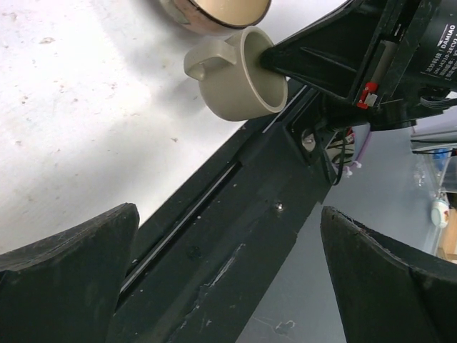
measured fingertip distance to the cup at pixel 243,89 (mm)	100
